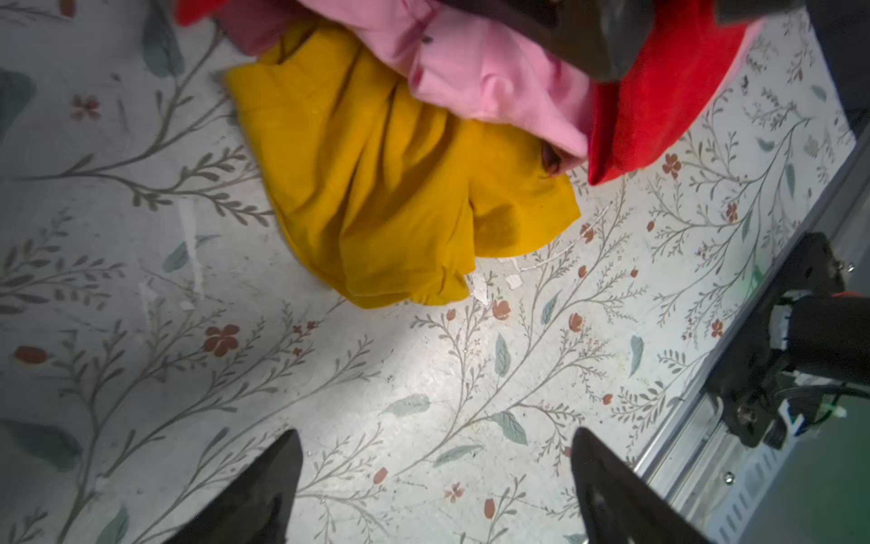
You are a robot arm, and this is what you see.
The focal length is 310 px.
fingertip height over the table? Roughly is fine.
To bring its tips level with the table, the hand must descend 7 cm.
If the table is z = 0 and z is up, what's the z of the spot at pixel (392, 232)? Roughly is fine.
Measured up from the table, the spot at pixel (392, 232) is at 5 cm.
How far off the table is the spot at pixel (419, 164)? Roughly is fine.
Measured up from the table, the spot at pixel (419, 164) is at 3 cm.
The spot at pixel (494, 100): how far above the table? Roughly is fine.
Measured up from the table, the spot at pixel (494, 100) is at 5 cm.
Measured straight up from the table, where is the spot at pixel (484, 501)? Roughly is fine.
Measured up from the table, the spot at pixel (484, 501) is at 0 cm.
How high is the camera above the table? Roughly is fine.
The camera is 16 cm above the table.
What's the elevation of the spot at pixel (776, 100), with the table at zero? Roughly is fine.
The spot at pixel (776, 100) is 0 cm above the table.
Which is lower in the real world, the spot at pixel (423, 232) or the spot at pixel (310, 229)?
The one that's lower is the spot at pixel (310, 229).
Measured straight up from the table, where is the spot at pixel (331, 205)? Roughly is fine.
Measured up from the table, the spot at pixel (331, 205) is at 2 cm.
